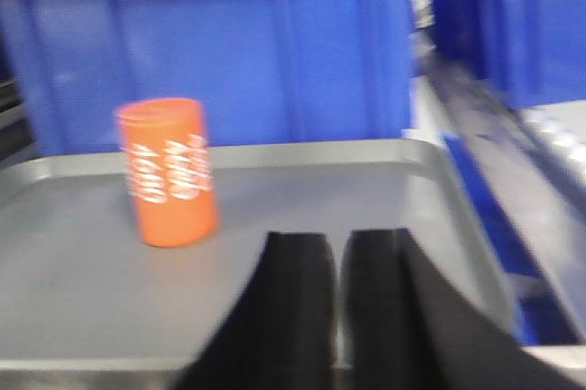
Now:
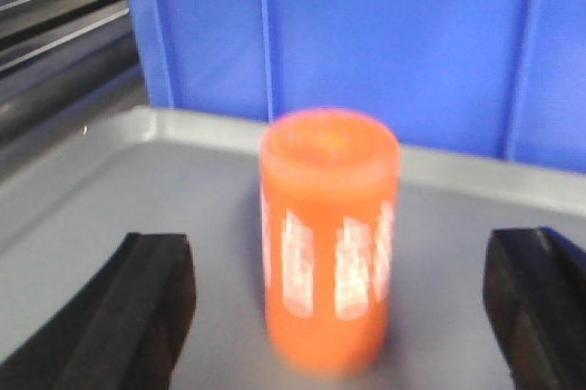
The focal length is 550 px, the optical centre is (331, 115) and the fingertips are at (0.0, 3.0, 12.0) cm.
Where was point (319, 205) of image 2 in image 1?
[151, 134]
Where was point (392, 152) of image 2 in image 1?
[192, 107]
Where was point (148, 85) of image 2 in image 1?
[43, 146]
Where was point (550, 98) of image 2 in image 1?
[313, 100]
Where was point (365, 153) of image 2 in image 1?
[175, 108]
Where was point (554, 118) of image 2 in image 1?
[319, 113]
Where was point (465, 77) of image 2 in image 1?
[261, 95]
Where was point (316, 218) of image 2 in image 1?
[151, 143]
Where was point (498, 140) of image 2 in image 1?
[292, 132]
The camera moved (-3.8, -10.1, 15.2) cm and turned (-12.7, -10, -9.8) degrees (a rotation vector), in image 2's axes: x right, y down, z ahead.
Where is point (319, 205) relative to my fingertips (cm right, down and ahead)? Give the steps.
Match in image 1: (151, 134)
Lens distortion: small
Without the rotation = (151, 134) rotated by (12.7, 10, 9.8) degrees = (259, -10)
Disparity in y = -10 − 205 = -215 px
Pixels from centre = -10 − 115 = -125 px
Depth = (focal length × move down − pixels from centre × move ahead) / disparity = (550 × (-10.1) − (-125) × 15.2) / (-215) = (-5555 − (-1900)) / (-215) = -3655 / (-215) = 17.0 cm
Right of the camera = (x − centre x) × depth / focal length = (319 − 331) × 17.0 / 550 = -0.4 cm
Down from the camera = (y − centre y) × depth / focal length = (205 − 115) × 17.0 / 550 = 2.8 cm
Offset = (right, down, depth) − fingertips = (-0.4, 2.8, 17.0) − (0.0, 3.0, 12.0) = (-0.4, -0.2, 5.0) cm
Between the fingers? no
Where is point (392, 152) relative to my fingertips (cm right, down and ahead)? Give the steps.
Match in image 1: (192, 107)
Lens distortion: small
Without the rotation = (192, 107) rotated by (12.7, 10, 9.8) degrees = (302, -31)
Disparity in y = -31 − 152 = -183 px
Pixels from centre = -31 − 115 = -146 px
Depth = (focal length × move down − pixels from centre × move ahead) / disparity = (550 × (-10.1) − (-146) × 15.2) / (-183) = (-5555 − (-2219.2)) / (-183) = -3335.8 / (-183) = 18.2 cm
Right of the camera = (x − centre x) × depth / focal length = (392 − 331) × 18.2 / 550 = 2.0 cm
Down from the camera = (y − centre y) × depth / focal length = (152 − 115) × 18.2 / 550 = 1.2 cm
Offset = (right, down, depth) − fingertips = (2.0, 1.2, 18.2) − (0.0, 3.0, 12.0) = (2.0, -1.8, 6.2) cm
Between the fingers? no
